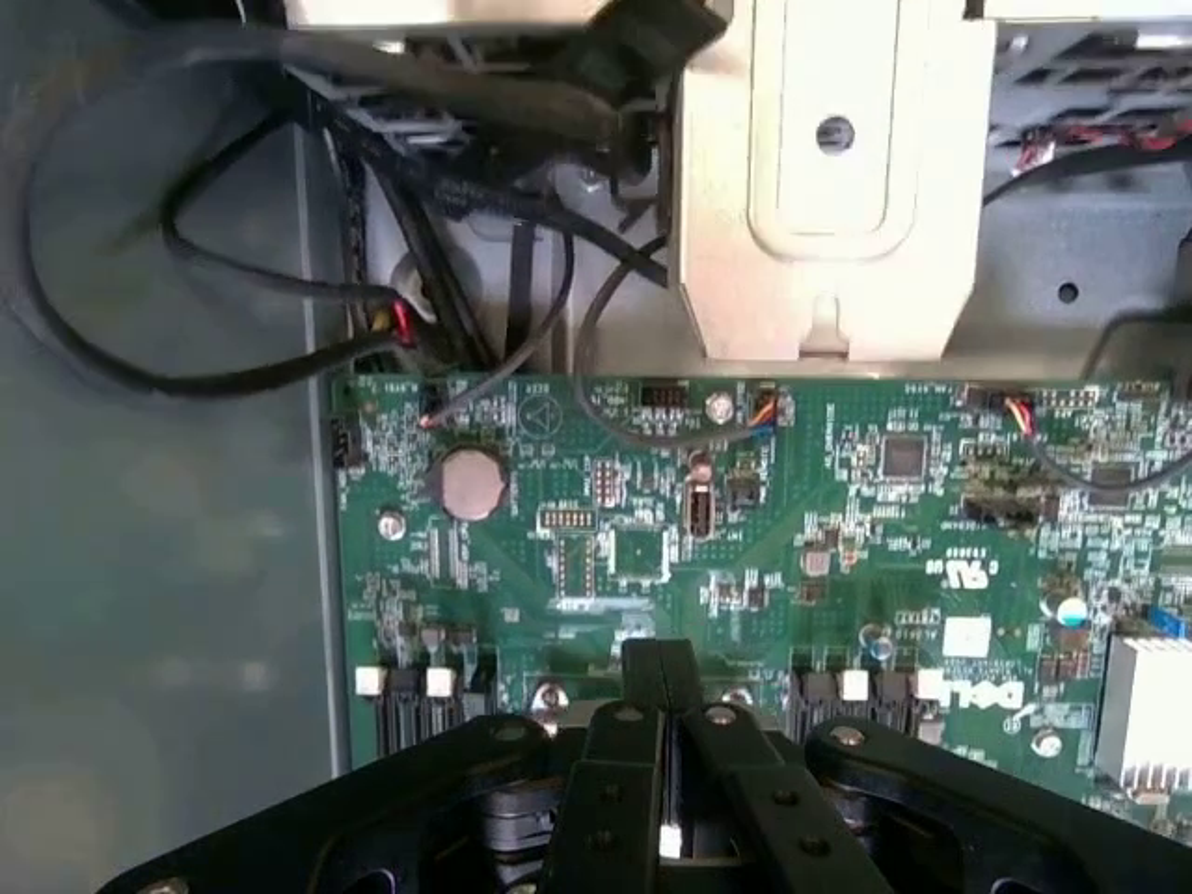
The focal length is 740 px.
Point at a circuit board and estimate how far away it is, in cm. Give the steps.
Position in the image: (876, 557)
Edges: (342, 544), (1145, 618)
Apparent span = √((1145 - 342)² + (618 - 544)²) = 806 px
True span ≈ 23.4 cm
Distance = focal length · true span / apparent span = 740 · 23.4 / 806 = 21.5 cm
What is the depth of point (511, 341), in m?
0.219
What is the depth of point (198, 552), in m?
0.148
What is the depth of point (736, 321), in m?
0.120
